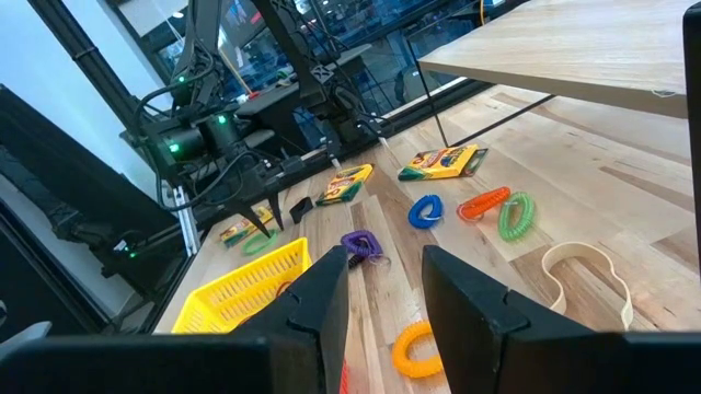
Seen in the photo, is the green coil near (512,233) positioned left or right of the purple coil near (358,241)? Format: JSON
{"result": "right"}
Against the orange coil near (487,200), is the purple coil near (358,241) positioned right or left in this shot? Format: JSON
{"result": "left"}
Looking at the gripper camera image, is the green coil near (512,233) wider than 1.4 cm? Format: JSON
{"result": true}
